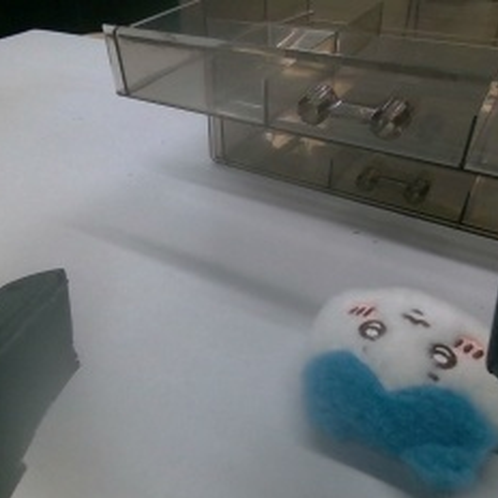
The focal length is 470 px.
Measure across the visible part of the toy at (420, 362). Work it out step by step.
True span ≈ 5.1 cm
Edge pixels: (378, 450), (449, 305)
Span in the image = √((449 - 378)² + (450 - 305)²) = 161 px
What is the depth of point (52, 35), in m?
0.614
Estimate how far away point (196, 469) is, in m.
0.141
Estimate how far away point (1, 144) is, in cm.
33.6
